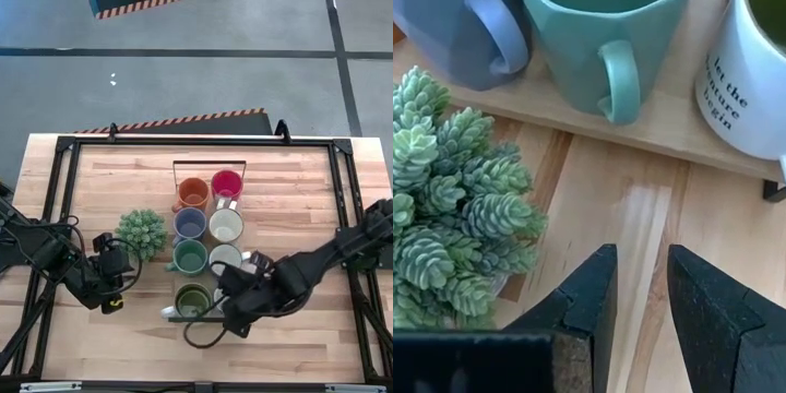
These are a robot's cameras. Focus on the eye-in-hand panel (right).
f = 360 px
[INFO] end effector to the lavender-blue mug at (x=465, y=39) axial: 11 cm.
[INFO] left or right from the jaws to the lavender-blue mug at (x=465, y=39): Left.
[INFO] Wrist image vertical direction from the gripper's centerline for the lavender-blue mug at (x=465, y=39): Up.
